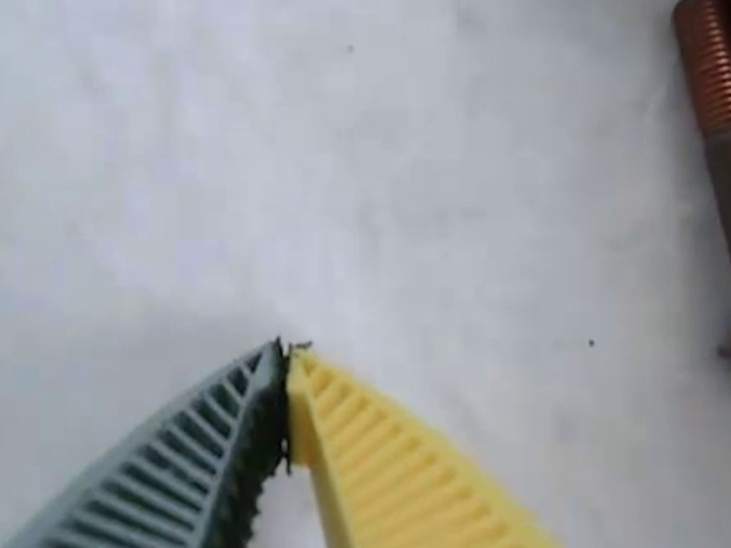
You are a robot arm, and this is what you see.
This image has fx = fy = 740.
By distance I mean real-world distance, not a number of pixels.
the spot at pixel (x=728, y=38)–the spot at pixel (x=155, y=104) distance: 114 millimeters
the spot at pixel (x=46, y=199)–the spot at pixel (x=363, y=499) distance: 94 millimeters
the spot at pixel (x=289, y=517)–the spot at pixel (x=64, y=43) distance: 108 millimeters
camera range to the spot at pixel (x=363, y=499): 99 millimeters
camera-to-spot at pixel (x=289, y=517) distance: 140 millimeters
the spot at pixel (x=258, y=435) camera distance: 112 millimeters
